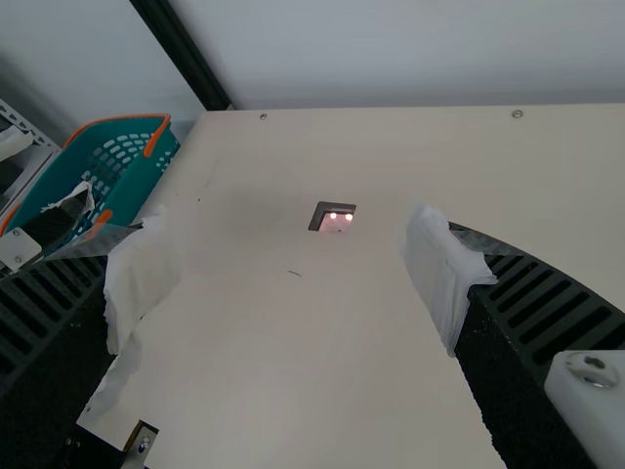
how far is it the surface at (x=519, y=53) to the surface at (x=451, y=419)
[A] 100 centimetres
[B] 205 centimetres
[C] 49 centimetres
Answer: [C]
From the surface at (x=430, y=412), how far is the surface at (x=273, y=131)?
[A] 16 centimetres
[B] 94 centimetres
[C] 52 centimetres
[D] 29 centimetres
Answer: [C]
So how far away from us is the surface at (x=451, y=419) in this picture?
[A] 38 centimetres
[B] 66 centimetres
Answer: [A]
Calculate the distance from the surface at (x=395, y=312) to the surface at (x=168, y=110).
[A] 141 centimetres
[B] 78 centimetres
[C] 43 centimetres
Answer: [B]
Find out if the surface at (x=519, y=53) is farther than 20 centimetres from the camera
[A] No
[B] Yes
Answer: [B]
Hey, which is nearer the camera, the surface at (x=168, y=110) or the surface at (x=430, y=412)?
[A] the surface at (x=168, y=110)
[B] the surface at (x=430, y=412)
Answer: [B]
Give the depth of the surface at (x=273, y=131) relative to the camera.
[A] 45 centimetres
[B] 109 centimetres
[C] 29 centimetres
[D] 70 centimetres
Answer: [D]
